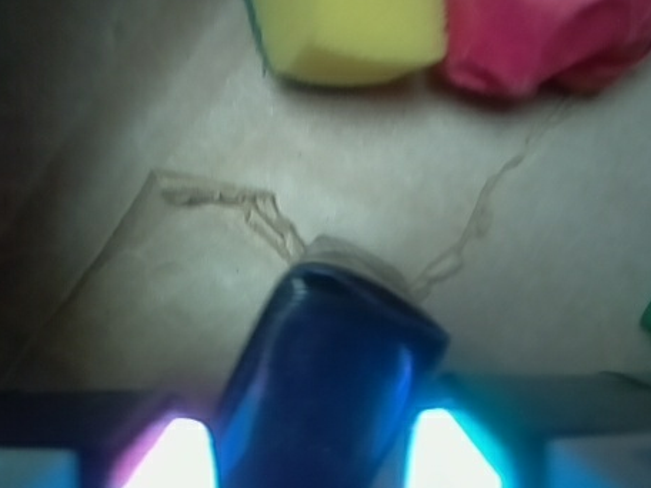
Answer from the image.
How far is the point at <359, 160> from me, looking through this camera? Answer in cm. 11.3 cm.
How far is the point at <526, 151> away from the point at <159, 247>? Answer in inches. 3.5 in.
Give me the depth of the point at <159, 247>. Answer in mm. 114 mm.
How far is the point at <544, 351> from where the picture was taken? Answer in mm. 109 mm.
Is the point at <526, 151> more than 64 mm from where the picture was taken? Yes.
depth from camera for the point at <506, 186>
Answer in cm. 11.0 cm.
